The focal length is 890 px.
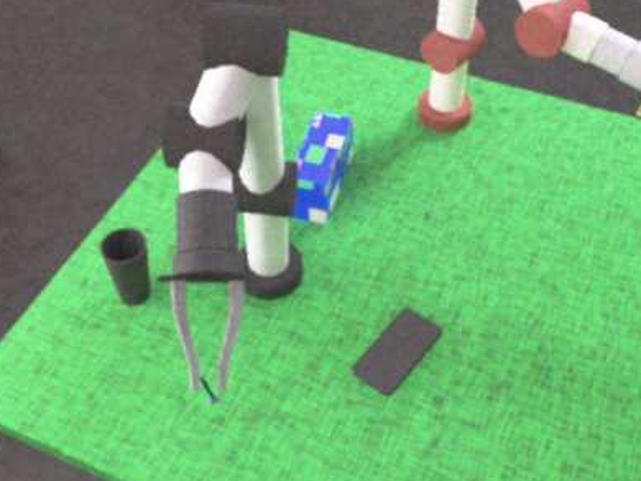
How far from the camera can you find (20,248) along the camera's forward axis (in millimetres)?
2540

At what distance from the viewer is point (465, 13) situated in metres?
1.43

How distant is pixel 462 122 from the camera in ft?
5.18

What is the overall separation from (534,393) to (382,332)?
22.4 centimetres

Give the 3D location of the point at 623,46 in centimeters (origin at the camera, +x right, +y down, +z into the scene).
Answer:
(41.7, -26.8, 124.1)

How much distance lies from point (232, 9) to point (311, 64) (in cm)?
75.4

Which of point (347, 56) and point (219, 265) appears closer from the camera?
point (219, 265)

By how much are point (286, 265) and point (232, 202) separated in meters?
0.33

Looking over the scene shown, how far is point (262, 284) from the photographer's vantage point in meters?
1.32

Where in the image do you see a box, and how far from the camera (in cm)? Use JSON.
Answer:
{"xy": [322, 166], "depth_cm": 140.5}

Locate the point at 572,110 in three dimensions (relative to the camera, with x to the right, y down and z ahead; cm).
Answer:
(45.6, -23.5, 162.9)

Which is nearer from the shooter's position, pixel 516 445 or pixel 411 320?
pixel 516 445

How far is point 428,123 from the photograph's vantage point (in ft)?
5.20

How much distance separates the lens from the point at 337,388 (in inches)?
49.01

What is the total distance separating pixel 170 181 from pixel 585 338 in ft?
2.33

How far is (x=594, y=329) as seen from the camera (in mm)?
1312

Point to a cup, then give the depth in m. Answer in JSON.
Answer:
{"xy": [127, 273], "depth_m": 1.265}

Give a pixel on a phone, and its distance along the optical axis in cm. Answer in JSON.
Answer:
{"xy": [396, 352], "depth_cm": 127.4}

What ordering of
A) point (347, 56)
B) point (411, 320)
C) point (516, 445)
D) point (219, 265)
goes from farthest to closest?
point (347, 56)
point (411, 320)
point (516, 445)
point (219, 265)

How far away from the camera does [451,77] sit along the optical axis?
1.52m
